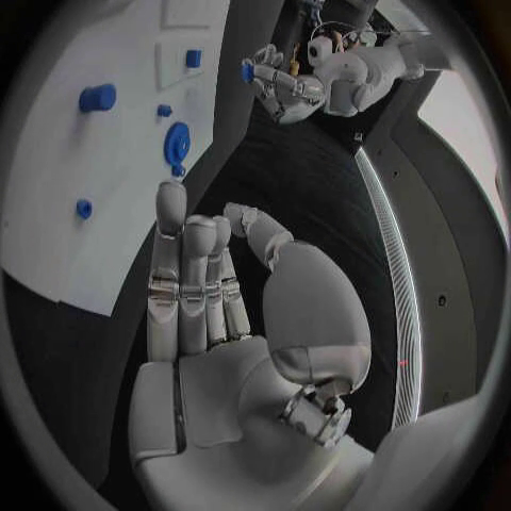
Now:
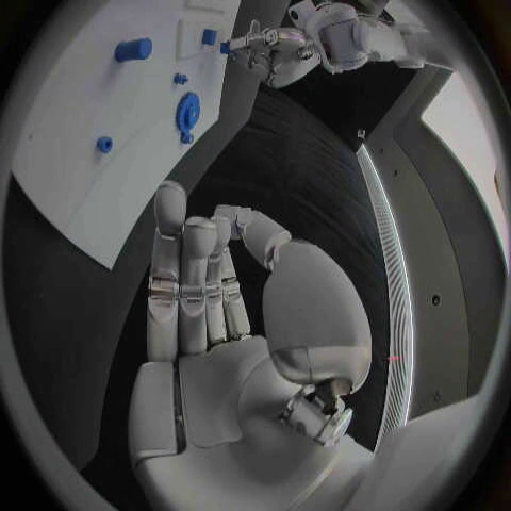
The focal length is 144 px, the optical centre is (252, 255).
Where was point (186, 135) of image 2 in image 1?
[178, 168]
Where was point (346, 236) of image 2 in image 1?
[349, 244]
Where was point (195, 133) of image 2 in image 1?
[187, 164]
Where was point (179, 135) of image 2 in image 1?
[169, 170]
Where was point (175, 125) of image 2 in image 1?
[163, 160]
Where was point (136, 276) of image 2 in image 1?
[137, 314]
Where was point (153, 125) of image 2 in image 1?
[139, 167]
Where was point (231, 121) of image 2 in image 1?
[226, 142]
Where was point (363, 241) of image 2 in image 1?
[366, 246]
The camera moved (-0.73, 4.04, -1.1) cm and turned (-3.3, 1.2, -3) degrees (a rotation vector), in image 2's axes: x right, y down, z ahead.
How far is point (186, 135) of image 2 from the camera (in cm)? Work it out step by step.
Same point in image 1: (178, 168)
Lens distortion: too large to triangulate
Estimated depth ≈ 22.4 cm
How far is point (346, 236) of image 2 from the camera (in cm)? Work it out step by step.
Same point in image 1: (349, 244)
Lens distortion: too large to triangulate
Estimated depth ≈ 122.0 cm
